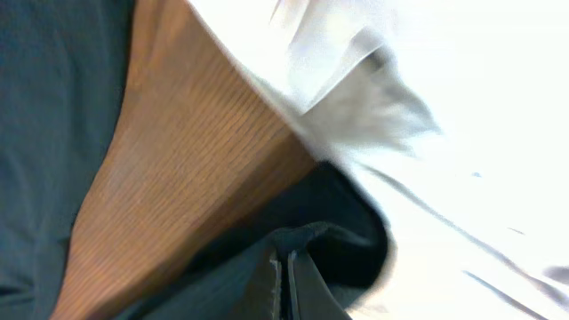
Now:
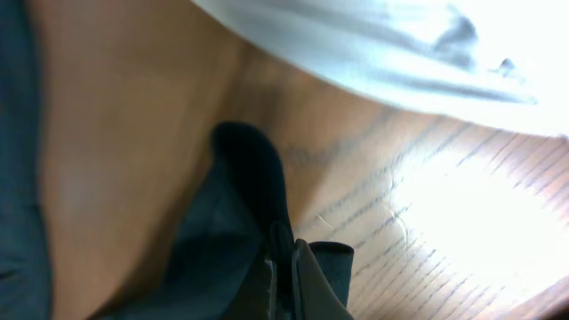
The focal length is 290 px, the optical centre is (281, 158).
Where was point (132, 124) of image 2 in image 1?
[183, 201]
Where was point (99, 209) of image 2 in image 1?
[117, 261]
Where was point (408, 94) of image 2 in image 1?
[485, 296]
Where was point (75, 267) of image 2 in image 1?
[70, 303]
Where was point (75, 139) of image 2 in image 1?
[120, 191]
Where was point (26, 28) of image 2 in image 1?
[115, 83]
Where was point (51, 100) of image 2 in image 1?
[111, 149]
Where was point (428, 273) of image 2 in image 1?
out of view
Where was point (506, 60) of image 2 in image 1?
out of view
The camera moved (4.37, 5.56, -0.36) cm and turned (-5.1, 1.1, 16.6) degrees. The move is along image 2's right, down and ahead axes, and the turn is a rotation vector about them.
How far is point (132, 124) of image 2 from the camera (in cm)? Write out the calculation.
Same point in image 1: (183, 201)
Lens distortion: small
Corrected for the turn = (183, 201) rotated by (5.1, -1.1, -16.6) degrees = (191, 202)
Shift in y = 202 - 124 = 78 px
Pixels from centre = 202 - 158 = 44 px
Depth = (focal length * move down - pixels from centre * move ahead) / shift = (290 * 5.56 - 44 * (-0.36)) / 78 = (1612.4 - (-15.84)) / 78 = 1628.24 / 78 = 20.9 cm
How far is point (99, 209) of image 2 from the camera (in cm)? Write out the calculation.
Same point in image 1: (117, 261)
Lens distortion: small
Corrected for the turn = (117, 261) rotated by (5.1, -1.1, -16.6) degrees = (147, 276)
Shift in y = 276 - 209 = 67 px
Pixels from centre = 276 - 158 = 118 px
Depth = (focal length * move down - pixels from centre * move ahead) / shift = (290 * 5.56 - 118 * (-0.36)) / 67 = (1612.4 - (-42.48)) / 67 = 1654.88 / 67 = 24.7 cm
